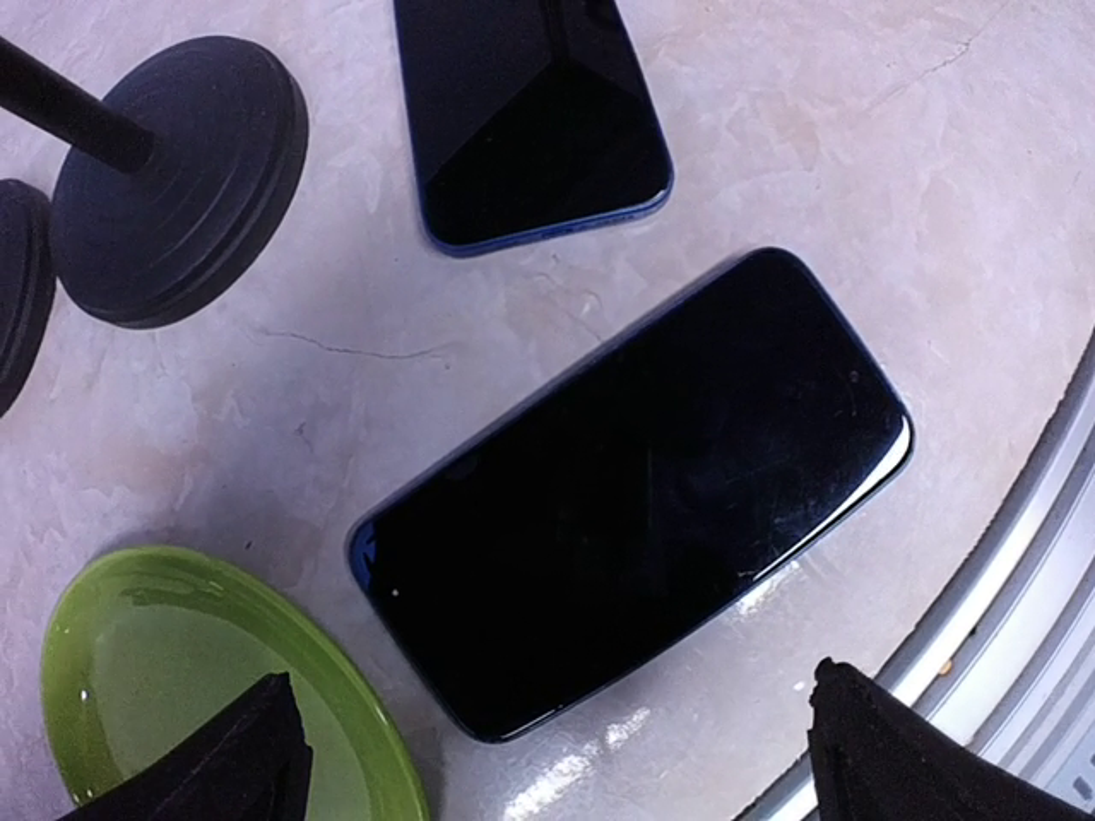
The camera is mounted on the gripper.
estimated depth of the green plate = 6.1 in.
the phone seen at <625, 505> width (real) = 2.8 in.
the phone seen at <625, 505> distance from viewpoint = 5.9 in.
